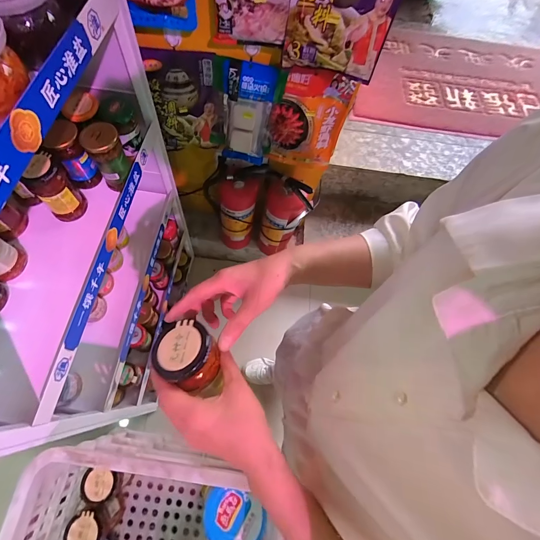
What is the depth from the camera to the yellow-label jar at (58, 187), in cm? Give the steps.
Opposite edges: (30, 161), (82, 216)
Actual size parallel to the image plane ≈ 13.7 cm
Apparent size = √((82 - 30)² + (216 - 161)²) = 76 px
Focal length ≈ 310 px
Depth = focal length × actual size / apparent size = 310 × 13.7 / 76 = 55.9 cm
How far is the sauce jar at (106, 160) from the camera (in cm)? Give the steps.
Opposite edges: (84, 127), (123, 187)
Actual size parallel to the image plane ≈ 13.8 cm
Apparent size = √((123 - 84)² + (187 - 127)²) = 72 px
Depth = focal length × actual size / apparent size = 310 × 13.8 / 72 = 59.4 cm
